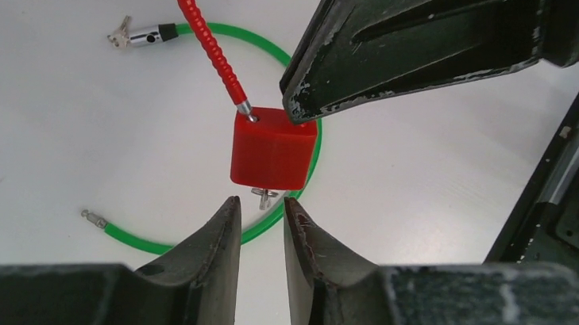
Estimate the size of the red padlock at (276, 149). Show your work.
Physical span ≈ 3.3 cm
Edge pixels: (233, 144), (312, 154)
Apparent span = √((312 - 233)² + (154 - 144)²) = 80 px
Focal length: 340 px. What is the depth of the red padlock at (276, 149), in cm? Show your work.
Depth = focal length × physical span / apparent span = 340 × 3.3 / 80 = 14.0 cm
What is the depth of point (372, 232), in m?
0.385
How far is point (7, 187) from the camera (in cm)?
41.1
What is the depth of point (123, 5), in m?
0.446
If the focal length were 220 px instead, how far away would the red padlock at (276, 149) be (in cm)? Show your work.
Depth = focal length × physical span / apparent span = 220 × 3.3 / 80 = 9.1 cm
